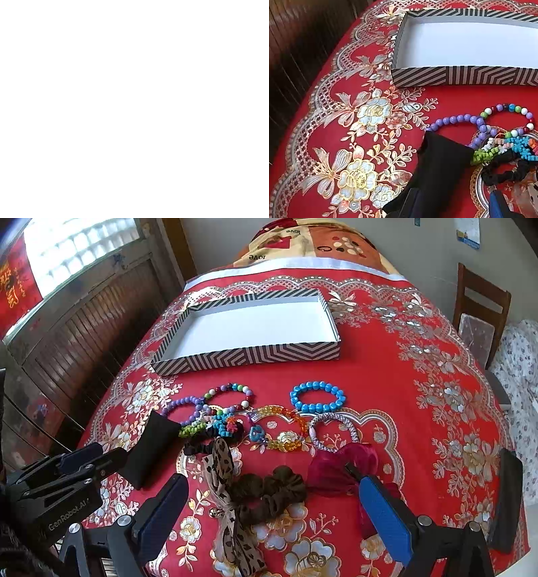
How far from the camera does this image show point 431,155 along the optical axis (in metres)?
0.201

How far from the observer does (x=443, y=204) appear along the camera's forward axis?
0.180 metres

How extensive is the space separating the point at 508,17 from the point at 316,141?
0.459m

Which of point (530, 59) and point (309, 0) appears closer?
point (530, 59)

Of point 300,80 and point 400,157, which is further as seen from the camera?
point 300,80

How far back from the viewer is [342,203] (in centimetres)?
21.8

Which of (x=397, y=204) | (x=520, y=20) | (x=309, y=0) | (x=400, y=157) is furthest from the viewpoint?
(x=309, y=0)

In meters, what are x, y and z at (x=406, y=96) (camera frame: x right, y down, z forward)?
(0.004, -0.019, 0.307)

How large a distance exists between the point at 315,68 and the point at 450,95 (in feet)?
1.434

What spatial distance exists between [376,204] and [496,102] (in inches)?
8.14

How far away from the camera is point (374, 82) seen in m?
0.343

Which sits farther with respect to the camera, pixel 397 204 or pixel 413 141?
pixel 413 141

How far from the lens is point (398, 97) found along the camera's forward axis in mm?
308

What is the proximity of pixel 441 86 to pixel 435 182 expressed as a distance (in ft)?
0.534

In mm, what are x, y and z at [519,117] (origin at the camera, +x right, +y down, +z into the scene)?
(152, 7, 248)

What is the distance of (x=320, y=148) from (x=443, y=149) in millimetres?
175

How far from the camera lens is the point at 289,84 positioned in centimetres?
46.8

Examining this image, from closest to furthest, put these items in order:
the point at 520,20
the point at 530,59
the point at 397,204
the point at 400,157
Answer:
the point at 397,204, the point at 400,157, the point at 530,59, the point at 520,20

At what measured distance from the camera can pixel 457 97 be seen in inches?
11.37

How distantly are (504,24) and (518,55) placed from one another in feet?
0.431

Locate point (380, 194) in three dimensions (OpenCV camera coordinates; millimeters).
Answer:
(-28, 92, 217)

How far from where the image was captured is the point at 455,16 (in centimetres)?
43.1

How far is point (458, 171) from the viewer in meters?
0.194
